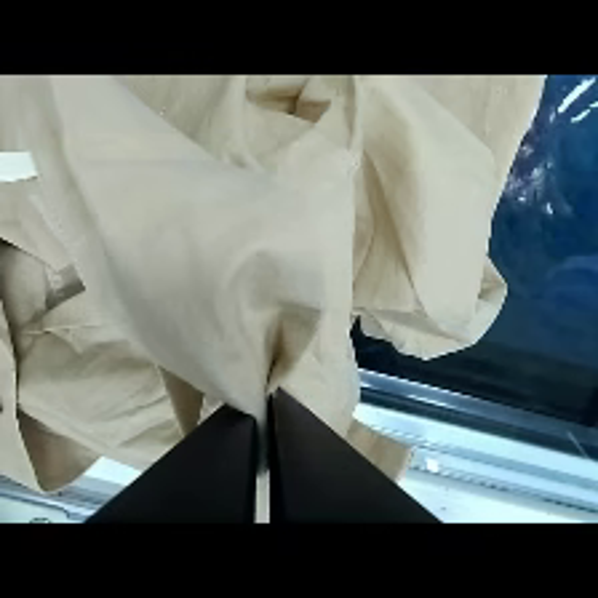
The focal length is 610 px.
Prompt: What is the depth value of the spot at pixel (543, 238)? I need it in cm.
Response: 38.1

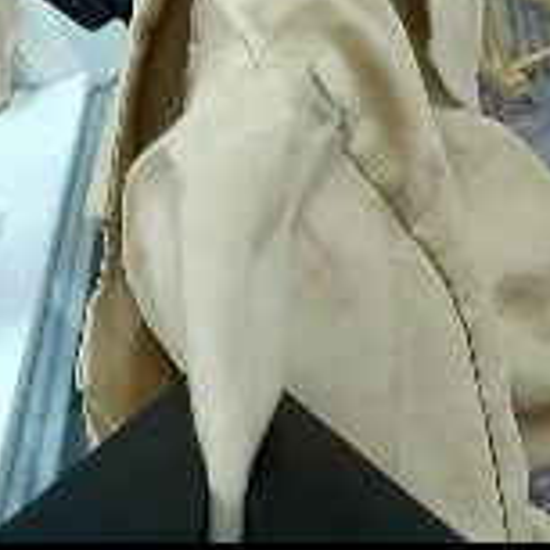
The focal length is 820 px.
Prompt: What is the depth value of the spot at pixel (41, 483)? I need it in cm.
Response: 57.1

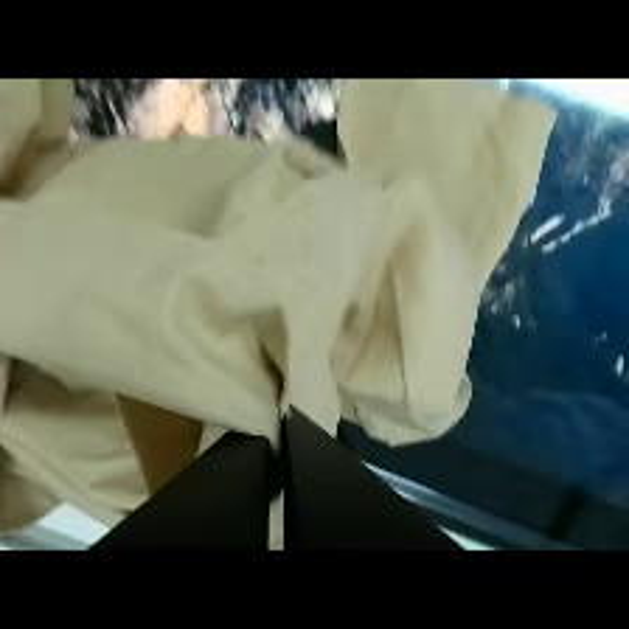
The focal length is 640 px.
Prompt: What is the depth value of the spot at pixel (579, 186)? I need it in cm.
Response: 41.5

